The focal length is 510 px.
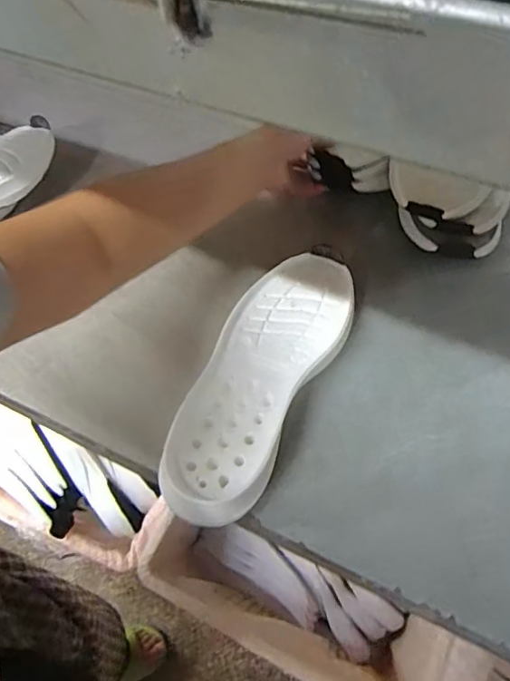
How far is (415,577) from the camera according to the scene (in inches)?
14.90

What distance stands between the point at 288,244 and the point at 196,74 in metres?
0.469

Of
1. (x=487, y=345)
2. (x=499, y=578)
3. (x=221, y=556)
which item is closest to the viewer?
(x=499, y=578)

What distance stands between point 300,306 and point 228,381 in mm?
112

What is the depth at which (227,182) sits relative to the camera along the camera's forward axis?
48.4 cm

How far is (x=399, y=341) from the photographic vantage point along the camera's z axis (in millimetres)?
496

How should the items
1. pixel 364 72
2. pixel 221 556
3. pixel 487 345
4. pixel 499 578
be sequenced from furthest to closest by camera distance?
pixel 221 556 > pixel 487 345 > pixel 499 578 > pixel 364 72

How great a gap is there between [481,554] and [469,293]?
0.834ft

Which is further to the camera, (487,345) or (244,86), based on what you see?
(487,345)

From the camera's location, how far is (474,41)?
0.262 ft

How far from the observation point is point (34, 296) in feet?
1.151

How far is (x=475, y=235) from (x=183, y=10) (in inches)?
18.88

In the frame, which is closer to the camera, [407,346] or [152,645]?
[407,346]

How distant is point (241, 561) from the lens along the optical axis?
3.152 ft

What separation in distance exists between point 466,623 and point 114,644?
0.571 metres

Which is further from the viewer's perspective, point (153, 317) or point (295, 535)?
point (153, 317)

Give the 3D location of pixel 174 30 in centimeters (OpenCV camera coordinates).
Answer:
(-1.6, -6.0, 10.0)

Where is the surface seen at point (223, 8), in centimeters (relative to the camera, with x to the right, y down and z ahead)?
(-0.6, -5.9, 9.3)

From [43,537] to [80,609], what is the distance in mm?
289

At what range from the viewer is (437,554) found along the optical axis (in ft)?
1.276

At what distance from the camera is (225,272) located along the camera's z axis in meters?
0.554

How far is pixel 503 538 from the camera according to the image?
0.395 m

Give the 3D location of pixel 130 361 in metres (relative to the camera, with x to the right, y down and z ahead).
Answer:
(-0.122, 0.021, 0.499)
